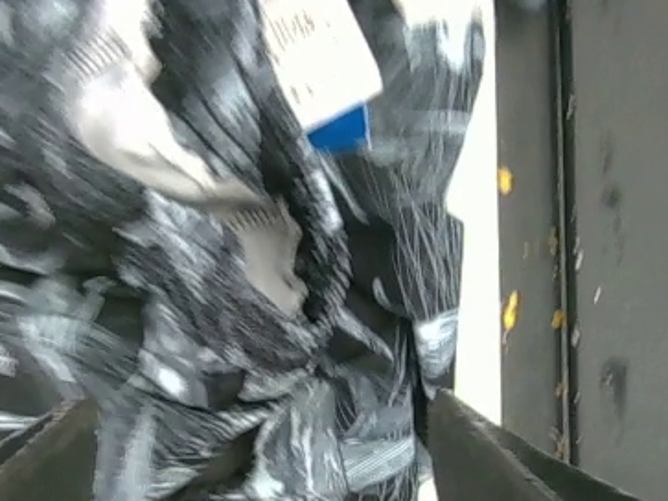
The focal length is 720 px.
As for the spot at pixel x=221, y=39 and the spot at pixel x=551, y=365, the farther away is the spot at pixel x=551, y=365.
A string stretched from the spot at pixel x=81, y=128 to the spot at pixel x=122, y=100 would measure 0.7 inches.
The 3D distance between the spot at pixel x=232, y=65 and the spot at pixel x=551, y=365 comes to 6.8 inches.
From the viewpoint of this photo, the spot at pixel x=122, y=177 is 10.0 inches away.
The camera sees the spot at pixel x=210, y=378 at a depth of 10.6 inches.
The spot at pixel x=122, y=100 lies at roughly 10.2 inches from the camera.
The spot at pixel x=210, y=378 and the spot at pixel x=221, y=39 are 4.8 inches apart.
From the viewpoint of this photo, the spot at pixel x=232, y=65 is 9.5 inches away.
